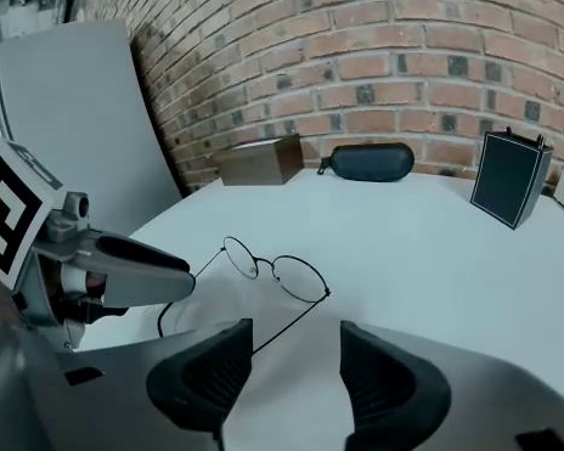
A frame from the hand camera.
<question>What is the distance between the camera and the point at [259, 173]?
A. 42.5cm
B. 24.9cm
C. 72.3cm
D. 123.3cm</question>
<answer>A. 42.5cm</answer>
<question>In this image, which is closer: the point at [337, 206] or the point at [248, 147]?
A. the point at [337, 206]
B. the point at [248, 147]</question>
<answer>A. the point at [337, 206]</answer>
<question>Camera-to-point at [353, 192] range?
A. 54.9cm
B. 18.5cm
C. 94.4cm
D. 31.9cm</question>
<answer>D. 31.9cm</answer>
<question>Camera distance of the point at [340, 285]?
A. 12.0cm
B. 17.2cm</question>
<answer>B. 17.2cm</answer>
